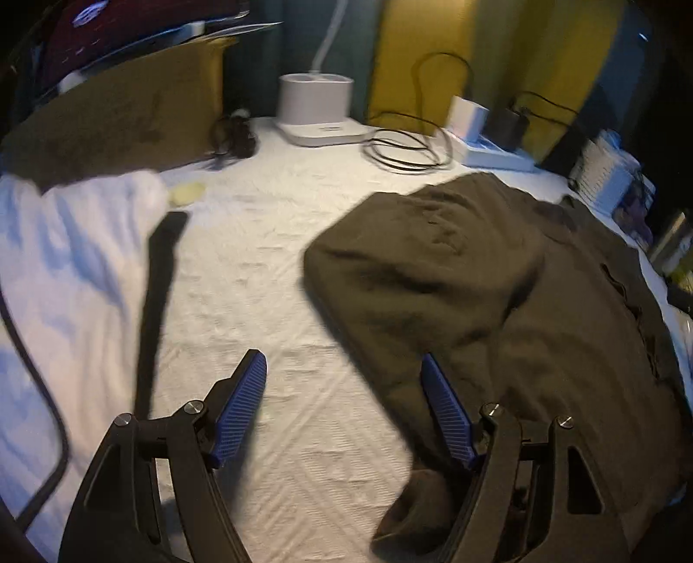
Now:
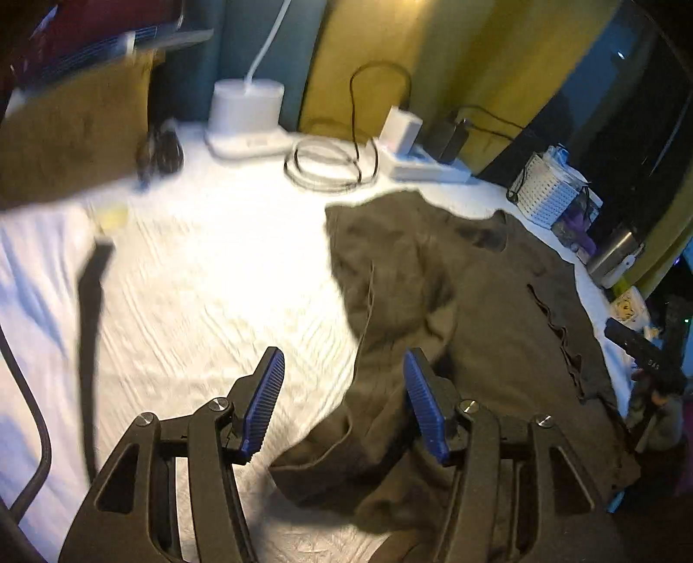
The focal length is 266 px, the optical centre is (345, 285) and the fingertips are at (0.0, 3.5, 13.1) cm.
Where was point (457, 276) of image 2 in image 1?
[538, 255]
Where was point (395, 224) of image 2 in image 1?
[479, 203]
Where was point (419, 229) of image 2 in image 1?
[501, 208]
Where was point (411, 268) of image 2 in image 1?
[496, 246]
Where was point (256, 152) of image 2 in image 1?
[331, 138]
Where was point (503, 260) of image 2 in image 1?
[578, 241]
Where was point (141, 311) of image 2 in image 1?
[221, 277]
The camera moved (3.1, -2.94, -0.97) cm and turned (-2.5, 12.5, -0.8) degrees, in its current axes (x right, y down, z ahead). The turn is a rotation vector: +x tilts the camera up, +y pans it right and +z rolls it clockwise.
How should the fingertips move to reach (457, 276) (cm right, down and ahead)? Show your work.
In image 1: (538, 255)
Lens distortion: too large to triangulate
Depth ≈ 24.4 cm
Right of the camera ≈ 10.9 cm
Down from the camera ≈ -0.9 cm
From the fingertips = (right, down, depth) - fingertips = (10.9, -0.9, 24.4) - (0.0, 3.5, 13.1) = (10.9, -4.4, 11.3) cm
Between the fingers? no
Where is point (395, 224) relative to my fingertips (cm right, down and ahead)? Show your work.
In image 1: (479, 203)
Lens distortion: too large to triangulate
Depth ≈ 24.2 cm
Right of the camera ≈ 4.7 cm
Down from the camera ≈ -5.7 cm
From the fingertips = (right, down, depth) - fingertips = (4.7, -5.7, 24.2) - (0.0, 3.5, 13.1) = (4.7, -9.2, 11.1) cm
Between the fingers? no
